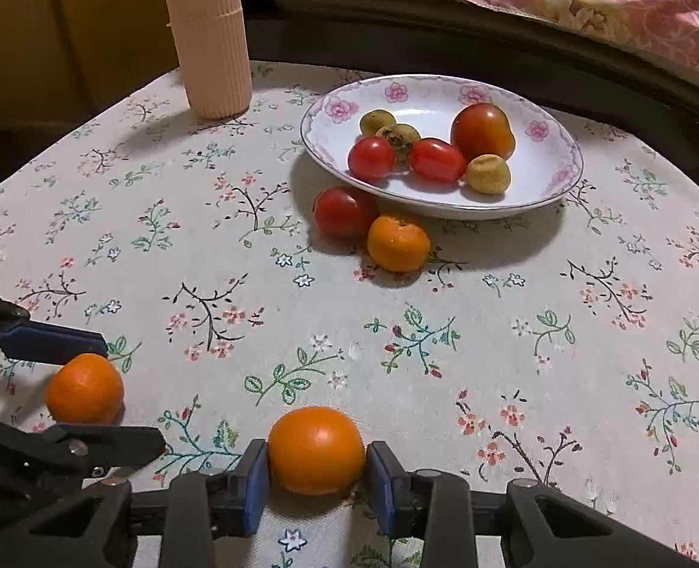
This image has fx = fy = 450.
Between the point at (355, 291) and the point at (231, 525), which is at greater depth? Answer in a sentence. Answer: Comparing the point at (355, 291) with the point at (231, 525), the object at greater depth is the point at (355, 291).
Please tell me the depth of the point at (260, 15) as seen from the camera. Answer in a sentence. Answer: The depth of the point at (260, 15) is 40.1 cm.
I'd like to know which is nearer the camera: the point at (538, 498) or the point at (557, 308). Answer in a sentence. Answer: Weighing the point at (538, 498) against the point at (557, 308) for camera distance, the nearer is the point at (538, 498).
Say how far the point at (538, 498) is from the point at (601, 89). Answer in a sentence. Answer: The point at (538, 498) and the point at (601, 89) sit about 36.8 cm from each other.
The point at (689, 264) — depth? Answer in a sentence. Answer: The camera sees the point at (689, 264) at a depth of 23.2 cm.
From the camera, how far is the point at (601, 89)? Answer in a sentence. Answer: Looking through the camera, the point at (601, 89) is about 31.5 cm away.
